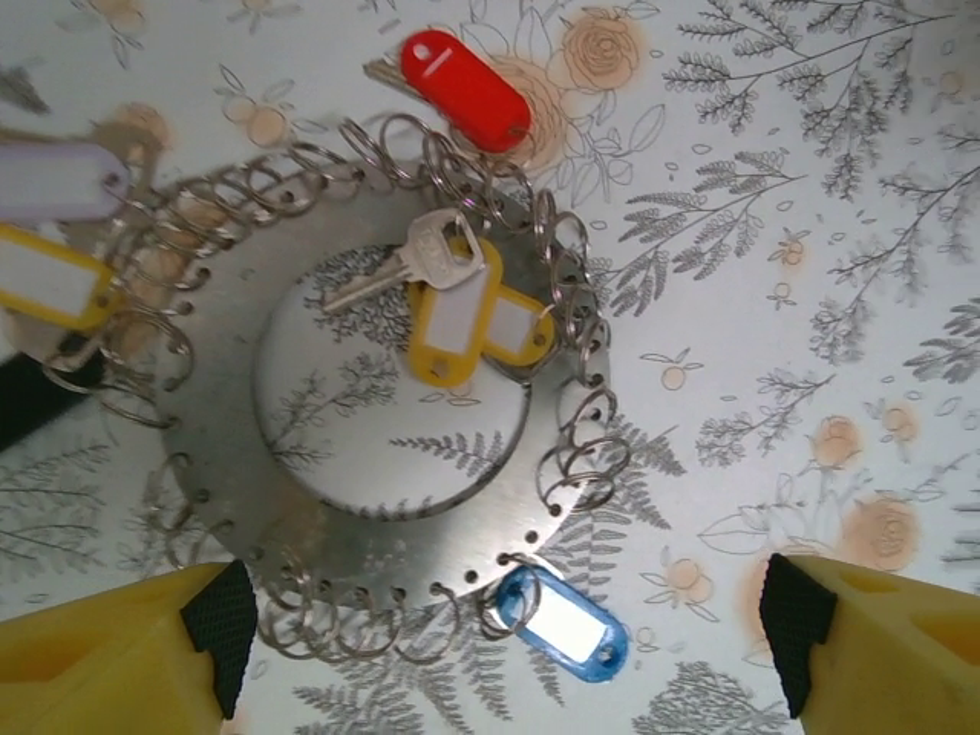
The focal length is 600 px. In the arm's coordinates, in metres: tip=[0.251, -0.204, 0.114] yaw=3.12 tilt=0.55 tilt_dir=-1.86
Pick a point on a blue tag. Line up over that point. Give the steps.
Blue tag: at (567, 631)
Going straight down, the gripper lands at: (456, 502)
Offset right in the image ≈ 0.036 m
Offset up in the image ≈ -0.043 m
Image right, in the arm's axes = (cos(yaw), sin(yaw)) = (cos(3.12), sin(3.12)) = (-1.000, 0.022)
Image up, in the arm's axes = (-sin(yaw), cos(yaw)) = (-0.022, -1.000)
Move = offset right · image right + offset up · image up = 0.036 · (-1.000, 0.022) + (-0.043) · (-0.022, -1.000) = (-0.035, 0.044) m
New position = tip + move = (0.251, -0.204) + (-0.035, 0.044) = (0.216, -0.160) m
Length of the move = √((-0.035)² + 0.044²) = 0.056 m
Lined up already (within 0.02 m)? 0.056 ≥ 0.02, so no
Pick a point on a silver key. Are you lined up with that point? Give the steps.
Silver key: at (406, 265)
Going straight down, the gripper lands at: (456, 502)
Offset right in the image ≈ -0.015 m
Offset up in the image ≈ 0.074 m
Image right, in the arm's axes = (cos(yaw), sin(yaw)) = (cos(3.12), sin(3.12)) = (-1.000, 0.022)
Image up, in the arm's axes = (-sin(yaw), cos(yaw)) = (-0.022, -1.000)
Move = offset right · image right + offset up · image up = -0.015 · (-1.000, 0.022) + 0.074 · (-0.022, -1.000) = (0.013, -0.074) m
New position = tip + move = (0.251, -0.204) + (0.013, -0.074) = (0.264, -0.278) m
Length of the move = √(0.013² + (-0.074)²) = 0.075 m
Lined up (within 0.02 m)? 0.075 ≥ 0.02, so no
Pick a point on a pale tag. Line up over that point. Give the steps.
Pale tag: at (54, 175)
Going straight down, the gripper lands at: (456, 502)
Offset right in the image ≈ -0.120 m
Offset up in the image ≈ 0.100 m
Image right, in the arm's axes = (cos(yaw), sin(yaw)) = (cos(3.12), sin(3.12)) = (-1.000, 0.022)
Image up, in the arm's axes = (-sin(yaw), cos(yaw)) = (-0.022, -1.000)
Move = offset right · image right + offset up · image up = -0.120 · (-1.000, 0.022) + 0.100 · (-0.022, -1.000) = (0.118, -0.103) m
New position = tip + move = (0.251, -0.204) + (0.118, -0.103) = (0.369, -0.307) m
Length of the move = √(0.118² + (-0.103)²) = 0.157 m
Lined up already (within 0.02 m)? 0.157 ≥ 0.02, so no
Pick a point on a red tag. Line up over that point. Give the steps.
Red tag: at (463, 91)
Going straight down, the gripper lands at: (456, 502)
Offset right in the image ≈ 0.003 m
Offset up in the image ≈ 0.131 m
Image right, in the arm's axes = (cos(yaw), sin(yaw)) = (cos(3.12), sin(3.12)) = (-1.000, 0.022)
Image up, in the arm's axes = (-sin(yaw), cos(yaw)) = (-0.022, -1.000)
Move = offset right · image right + offset up · image up = 0.003 · (-1.000, 0.022) + 0.131 · (-0.022, -1.000) = (-0.006, -0.131) m
New position = tip + move = (0.251, -0.204) + (-0.006, -0.131) = (0.245, -0.335) m
Length of the move = √((-0.006)² + (-0.131)²) = 0.131 m
Lined up already (within 0.02 m)? 0.131 ≥ 0.02, so no
